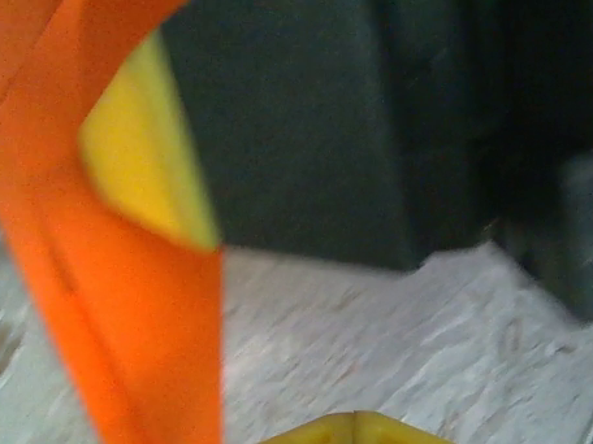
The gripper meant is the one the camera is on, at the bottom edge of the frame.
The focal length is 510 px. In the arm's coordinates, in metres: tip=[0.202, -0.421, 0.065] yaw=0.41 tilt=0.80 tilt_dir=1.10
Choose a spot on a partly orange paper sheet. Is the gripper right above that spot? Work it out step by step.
Partly orange paper sheet: pixel (31, 22)
Going straight down, the gripper lands at: (230, 390)
Gap right in the picture ≈ -0.046 m
Gap up in the picture ≈ 0.083 m
Picture right, in the arm's axes = (cos(yaw), sin(yaw)) = (cos(0.41), sin(0.41)) = (0.917, 0.399)
Picture up, in the arm's axes = (-sin(yaw), cos(yaw)) = (-0.399, 0.917)
Move = gap right × picture right + gap up × picture up = -0.046 × (0.917, 0.399) + 0.083 × (-0.399, 0.917) = (-0.075, 0.058) m
Goal = tip + move = (0.202, -0.421) + (-0.075, 0.058) = (0.127, -0.363) m
Length of the move = √((-0.075)² + 0.058²) = 0.095 m
Lined up (within 0.02 m)? 0.095 ≥ 0.02, so no
